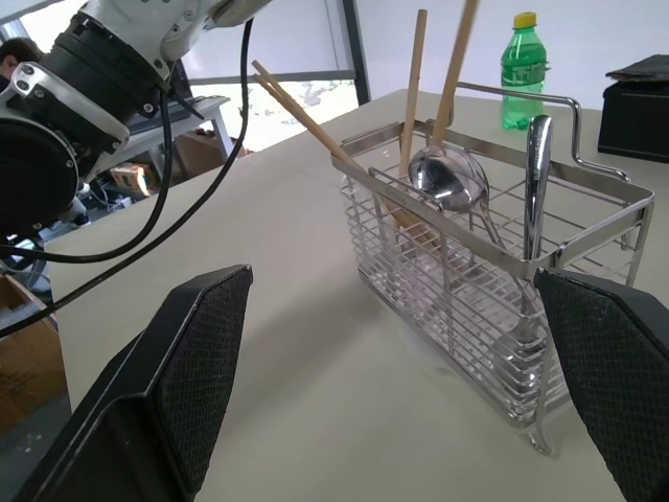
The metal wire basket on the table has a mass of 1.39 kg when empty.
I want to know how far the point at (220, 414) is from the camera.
About 78 mm
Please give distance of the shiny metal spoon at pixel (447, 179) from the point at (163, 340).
About 219 mm
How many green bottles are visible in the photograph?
One green bottle.
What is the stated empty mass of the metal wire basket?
The stated empty mass of the metal wire basket is 1.39 kg.
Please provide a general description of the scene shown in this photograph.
A metal wire basket holding wooden sticks and shiny metal utensils stands on a pale tabletop, with a green plastic bottle and a black object behind it. Two dark gripper fingers with textured pads frame the foreground. Part of a robotic arm with black cables appears at the upper left.
